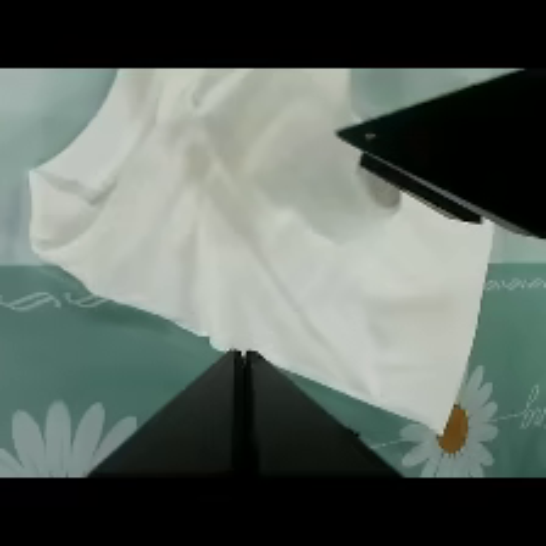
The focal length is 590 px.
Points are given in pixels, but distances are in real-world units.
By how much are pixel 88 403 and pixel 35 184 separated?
121 millimetres

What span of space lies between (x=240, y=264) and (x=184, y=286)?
0.041m

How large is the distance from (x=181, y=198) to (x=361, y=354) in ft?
0.572

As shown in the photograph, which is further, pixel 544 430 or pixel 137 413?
pixel 544 430

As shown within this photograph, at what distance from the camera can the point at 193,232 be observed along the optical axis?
358mm

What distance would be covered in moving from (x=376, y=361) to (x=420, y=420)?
6.5cm

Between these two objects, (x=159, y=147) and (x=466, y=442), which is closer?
(x=159, y=147)

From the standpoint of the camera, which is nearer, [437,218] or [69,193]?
[69,193]

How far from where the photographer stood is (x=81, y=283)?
1.052 ft

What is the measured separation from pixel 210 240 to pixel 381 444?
0.658 feet

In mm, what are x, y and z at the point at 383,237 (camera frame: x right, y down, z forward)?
(98, -34, 442)

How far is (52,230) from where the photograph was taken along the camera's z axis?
0.314 meters

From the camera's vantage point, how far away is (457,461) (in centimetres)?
47.2

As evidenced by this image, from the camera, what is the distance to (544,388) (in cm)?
53.8

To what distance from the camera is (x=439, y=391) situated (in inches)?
18.35

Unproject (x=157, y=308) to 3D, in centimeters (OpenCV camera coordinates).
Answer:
(-5.7, 1.5, 34.3)

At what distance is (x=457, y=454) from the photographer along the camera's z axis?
0.473 metres

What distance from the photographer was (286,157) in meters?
0.397

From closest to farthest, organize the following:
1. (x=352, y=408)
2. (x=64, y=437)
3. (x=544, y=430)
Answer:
1. (x=64, y=437)
2. (x=352, y=408)
3. (x=544, y=430)

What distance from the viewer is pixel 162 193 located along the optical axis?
349 mm

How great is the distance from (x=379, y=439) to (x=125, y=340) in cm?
20.9

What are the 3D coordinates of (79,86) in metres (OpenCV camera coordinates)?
(-0.098, -0.109, 0.326)

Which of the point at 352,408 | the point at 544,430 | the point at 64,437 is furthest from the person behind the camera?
the point at 544,430
